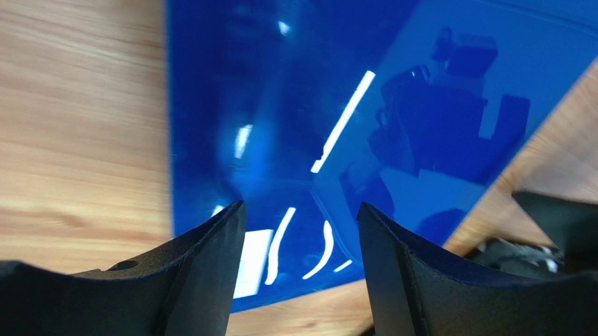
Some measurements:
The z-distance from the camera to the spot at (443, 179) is 23.0 centimetres.
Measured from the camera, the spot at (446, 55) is 15.4 centimetres away.
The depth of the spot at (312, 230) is 21.9 centimetres.
